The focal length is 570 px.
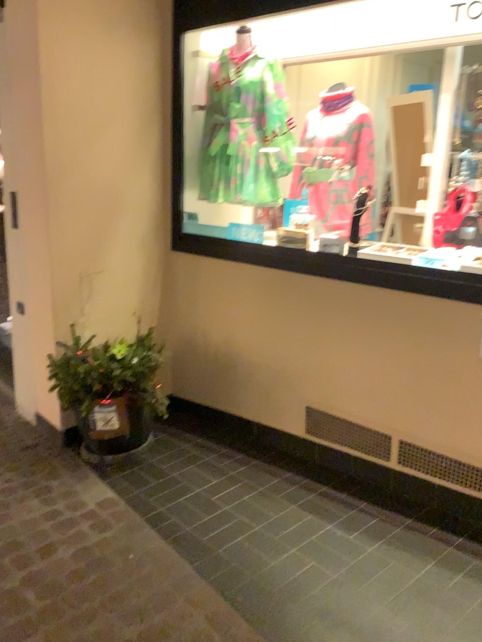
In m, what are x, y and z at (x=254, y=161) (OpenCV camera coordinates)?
(0.07, -0.84, 2.97)

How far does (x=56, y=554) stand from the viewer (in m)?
2.20

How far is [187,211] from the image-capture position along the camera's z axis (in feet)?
10.8

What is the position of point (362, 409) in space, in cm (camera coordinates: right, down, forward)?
(53, 39, 251)

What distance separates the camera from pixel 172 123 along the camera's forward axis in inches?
122

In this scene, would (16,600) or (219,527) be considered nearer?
(16,600)

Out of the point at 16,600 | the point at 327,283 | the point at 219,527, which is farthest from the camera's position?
the point at 327,283

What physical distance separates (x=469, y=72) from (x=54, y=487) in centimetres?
287

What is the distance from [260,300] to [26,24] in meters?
1.68

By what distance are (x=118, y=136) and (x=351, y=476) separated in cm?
206

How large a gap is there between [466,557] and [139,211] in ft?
7.47

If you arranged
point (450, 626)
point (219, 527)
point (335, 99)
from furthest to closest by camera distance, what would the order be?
point (335, 99) > point (219, 527) > point (450, 626)

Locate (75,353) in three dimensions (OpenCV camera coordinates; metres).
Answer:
(-0.85, 0.17, 2.93)

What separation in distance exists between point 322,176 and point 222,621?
7.14 feet

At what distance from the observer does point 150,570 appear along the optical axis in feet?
6.86

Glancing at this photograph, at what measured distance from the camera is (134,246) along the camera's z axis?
318 cm

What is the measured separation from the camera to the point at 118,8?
284cm

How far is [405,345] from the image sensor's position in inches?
91.2

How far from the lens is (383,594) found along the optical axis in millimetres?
1901

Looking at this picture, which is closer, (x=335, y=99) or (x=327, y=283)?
(x=327, y=283)

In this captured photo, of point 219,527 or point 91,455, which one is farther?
point 91,455

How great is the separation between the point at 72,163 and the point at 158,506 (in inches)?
67.0

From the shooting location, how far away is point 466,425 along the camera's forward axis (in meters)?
2.18
